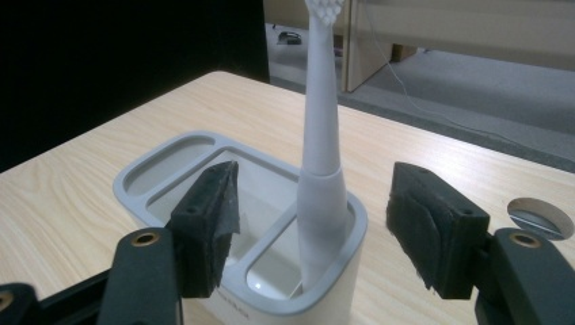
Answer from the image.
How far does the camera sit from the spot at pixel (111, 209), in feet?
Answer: 1.1 feet
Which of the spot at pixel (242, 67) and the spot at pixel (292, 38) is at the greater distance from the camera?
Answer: The spot at pixel (292, 38)
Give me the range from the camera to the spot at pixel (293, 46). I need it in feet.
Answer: 7.7 feet
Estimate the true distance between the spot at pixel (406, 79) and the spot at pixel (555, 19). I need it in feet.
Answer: 2.6 feet
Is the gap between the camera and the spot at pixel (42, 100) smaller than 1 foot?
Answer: No
